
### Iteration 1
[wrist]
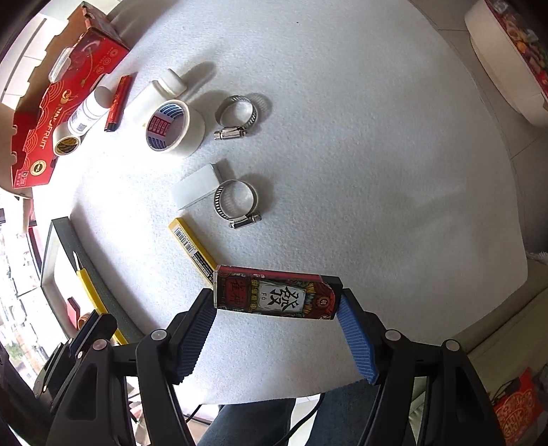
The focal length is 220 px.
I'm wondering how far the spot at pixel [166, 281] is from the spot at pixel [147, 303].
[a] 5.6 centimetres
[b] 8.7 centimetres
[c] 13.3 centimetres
a
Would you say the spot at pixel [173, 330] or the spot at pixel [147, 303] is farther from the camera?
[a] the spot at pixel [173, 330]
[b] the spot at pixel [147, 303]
b
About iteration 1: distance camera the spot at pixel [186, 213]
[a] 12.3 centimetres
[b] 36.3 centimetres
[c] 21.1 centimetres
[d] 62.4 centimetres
c

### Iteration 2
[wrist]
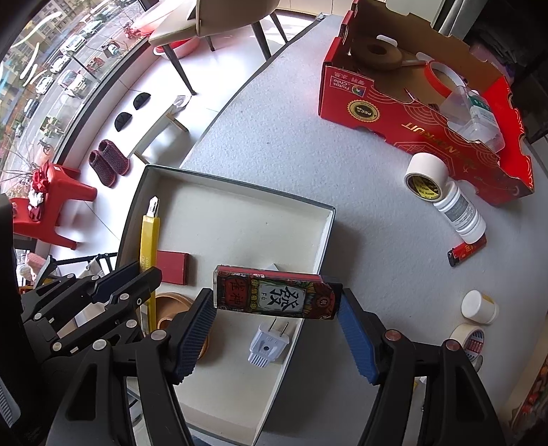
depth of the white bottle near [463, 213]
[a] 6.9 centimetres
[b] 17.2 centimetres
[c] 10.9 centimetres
b
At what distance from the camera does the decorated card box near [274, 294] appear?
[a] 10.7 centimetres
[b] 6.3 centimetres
a
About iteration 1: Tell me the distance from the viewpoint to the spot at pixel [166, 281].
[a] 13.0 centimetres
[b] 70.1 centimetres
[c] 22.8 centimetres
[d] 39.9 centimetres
c

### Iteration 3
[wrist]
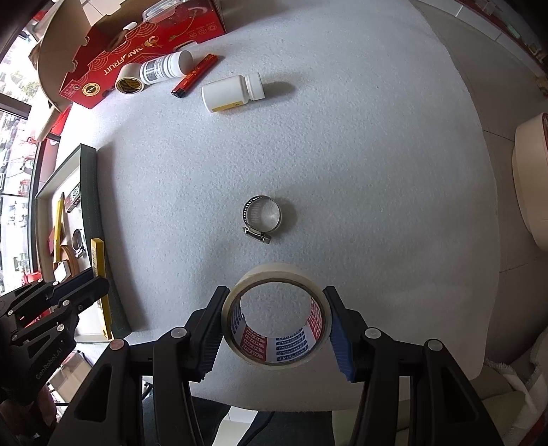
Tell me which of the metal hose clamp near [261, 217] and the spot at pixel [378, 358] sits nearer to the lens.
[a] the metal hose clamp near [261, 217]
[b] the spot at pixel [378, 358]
b
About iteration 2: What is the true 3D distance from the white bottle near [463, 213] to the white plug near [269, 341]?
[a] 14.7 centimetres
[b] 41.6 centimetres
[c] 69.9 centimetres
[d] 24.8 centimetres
d
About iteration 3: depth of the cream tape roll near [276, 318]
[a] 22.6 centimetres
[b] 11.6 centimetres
a
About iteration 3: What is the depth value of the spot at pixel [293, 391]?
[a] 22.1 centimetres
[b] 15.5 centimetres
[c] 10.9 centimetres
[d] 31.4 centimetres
a
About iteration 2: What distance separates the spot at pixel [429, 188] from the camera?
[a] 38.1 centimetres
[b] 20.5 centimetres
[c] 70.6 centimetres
b
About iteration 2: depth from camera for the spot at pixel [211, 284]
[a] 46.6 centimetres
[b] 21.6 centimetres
b
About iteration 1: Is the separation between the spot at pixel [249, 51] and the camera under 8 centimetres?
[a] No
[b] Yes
a
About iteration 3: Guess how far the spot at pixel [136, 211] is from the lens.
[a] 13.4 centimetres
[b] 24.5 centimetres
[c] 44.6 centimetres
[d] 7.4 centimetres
b
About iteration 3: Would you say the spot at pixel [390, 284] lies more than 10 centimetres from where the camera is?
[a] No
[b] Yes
b
